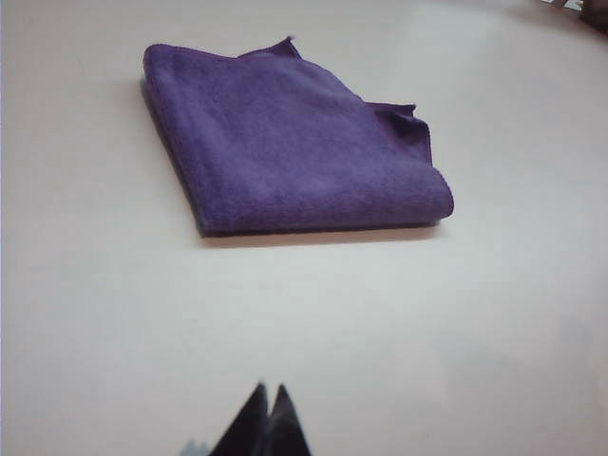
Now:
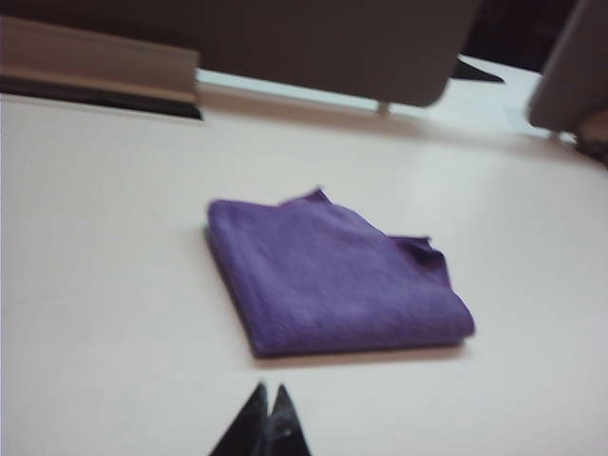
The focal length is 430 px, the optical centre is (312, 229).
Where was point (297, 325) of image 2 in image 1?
[253, 200]
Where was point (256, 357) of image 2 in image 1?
[202, 235]
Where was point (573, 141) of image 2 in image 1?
[579, 8]
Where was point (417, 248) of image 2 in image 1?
[399, 117]
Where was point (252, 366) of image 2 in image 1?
[198, 245]
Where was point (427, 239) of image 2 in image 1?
[411, 108]
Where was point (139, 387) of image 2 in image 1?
[59, 267]
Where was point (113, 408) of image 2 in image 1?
[26, 291]
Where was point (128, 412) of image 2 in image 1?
[45, 296]
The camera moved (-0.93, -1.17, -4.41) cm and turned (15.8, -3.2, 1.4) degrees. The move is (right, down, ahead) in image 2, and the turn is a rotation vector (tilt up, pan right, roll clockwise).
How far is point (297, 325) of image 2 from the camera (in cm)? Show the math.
Same point in image 1: (253, 200)
Lens distortion: small
Without the rotation = (253, 200) rotated by (-15.8, 3.2, -1.4) degrees = (277, 321)
Parallax in x = 277 - 297 = -20 px
Pixels from centre = 277 - 312 = -35 px
Depth = (focal length * move right - pixels from centre * move ahead) / parallax = (430 * (-0.93) - (-35) * (-4.41)) / (-20) = (-399.9 - 154.35) / (-20) = -554.25 / (-20) = 27.7 cm
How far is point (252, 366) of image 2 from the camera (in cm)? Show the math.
Same point in image 1: (198, 245)
Lens distortion: small
Without the rotation = (198, 245) rotated by (-15.8, 3.2, -1.4) degrees = (220, 370)
Parallax in x = 220 - 252 = -32 px
Pixels from centre = 220 - 312 = -92 px
Depth = (focal length * move right - pixels from centre * move ahead) / parallax = (430 * (-0.93) - (-92) * (-4.41)) / (-32) = (-399.9 - 405.72) / (-32) = -805.62 / (-32) = 25.2 cm
